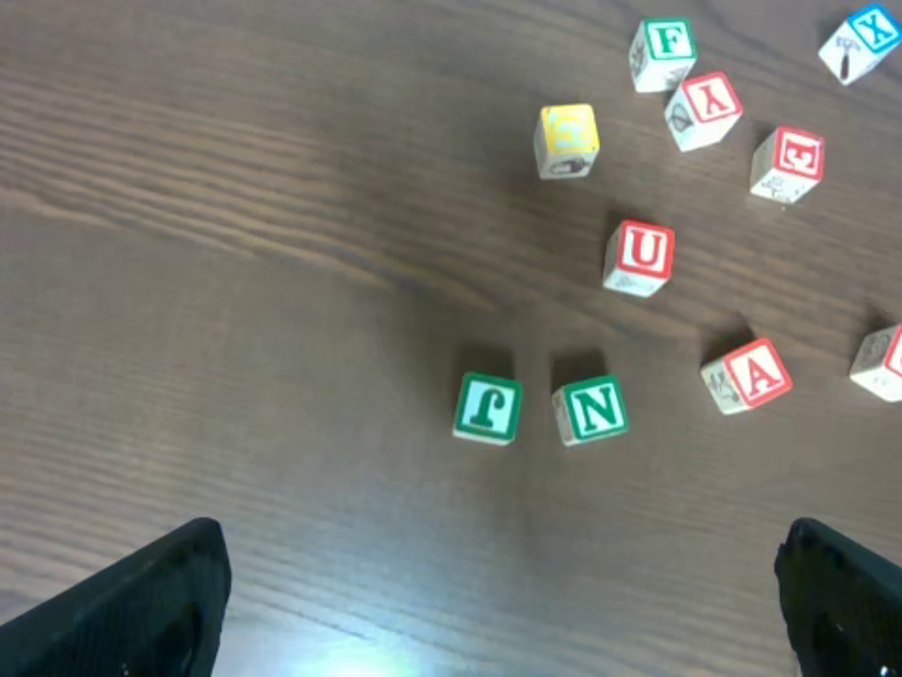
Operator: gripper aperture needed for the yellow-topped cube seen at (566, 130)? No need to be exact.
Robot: 0.04 meters
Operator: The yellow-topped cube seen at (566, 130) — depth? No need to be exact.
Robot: 0.35 meters
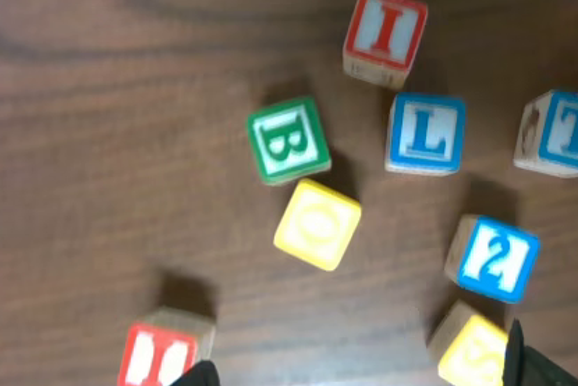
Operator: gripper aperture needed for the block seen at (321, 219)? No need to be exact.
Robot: 0.03 meters
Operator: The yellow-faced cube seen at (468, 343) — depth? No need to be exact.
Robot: 0.20 meters
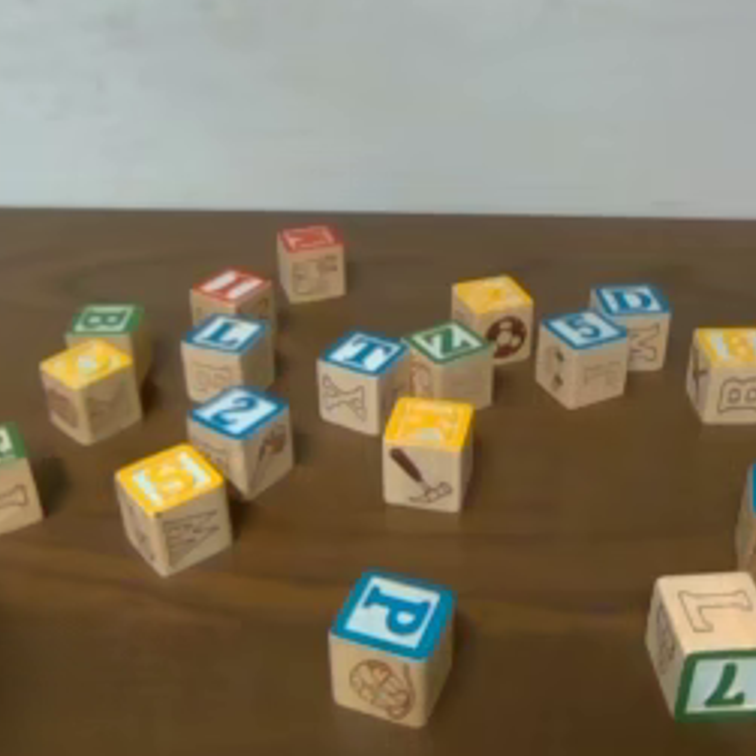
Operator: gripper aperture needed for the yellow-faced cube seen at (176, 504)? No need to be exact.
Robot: 0.04 meters
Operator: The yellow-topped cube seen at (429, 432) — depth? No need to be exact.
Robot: 0.37 meters
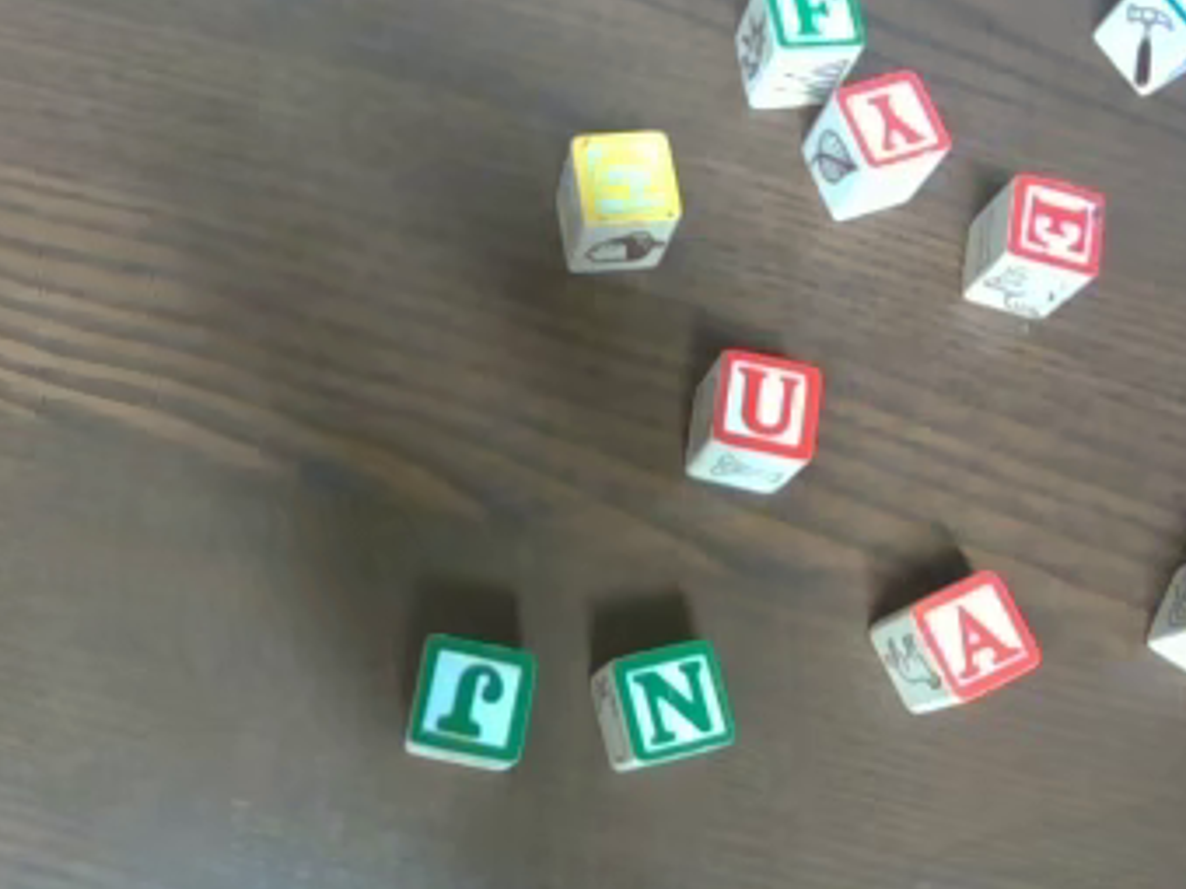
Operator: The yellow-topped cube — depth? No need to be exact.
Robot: 0.34 meters
